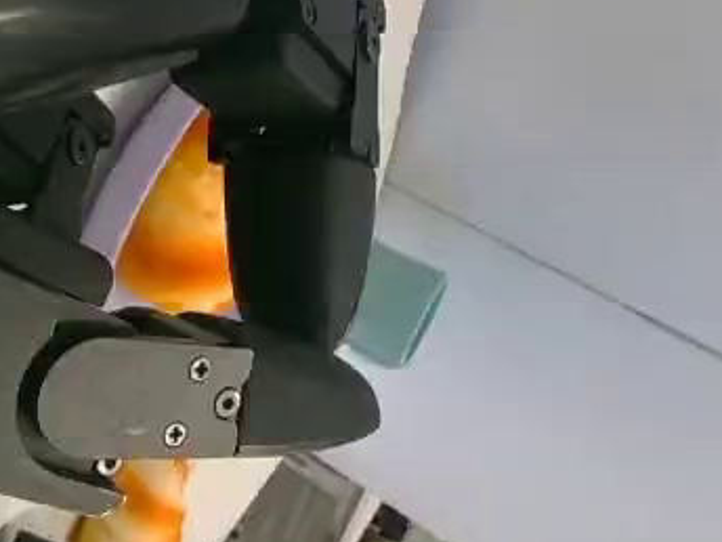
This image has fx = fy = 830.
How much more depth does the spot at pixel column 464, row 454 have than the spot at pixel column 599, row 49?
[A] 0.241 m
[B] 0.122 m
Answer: A
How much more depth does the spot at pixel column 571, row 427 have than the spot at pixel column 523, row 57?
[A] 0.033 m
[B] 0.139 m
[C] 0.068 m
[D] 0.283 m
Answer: B
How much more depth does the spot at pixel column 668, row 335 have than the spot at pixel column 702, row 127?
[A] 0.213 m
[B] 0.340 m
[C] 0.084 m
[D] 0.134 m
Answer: C
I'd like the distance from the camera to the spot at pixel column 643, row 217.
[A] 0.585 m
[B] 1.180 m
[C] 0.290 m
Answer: A
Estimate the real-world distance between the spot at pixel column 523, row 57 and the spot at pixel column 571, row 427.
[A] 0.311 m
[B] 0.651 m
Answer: A
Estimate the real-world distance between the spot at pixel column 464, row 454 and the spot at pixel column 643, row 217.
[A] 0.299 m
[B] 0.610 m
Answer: A
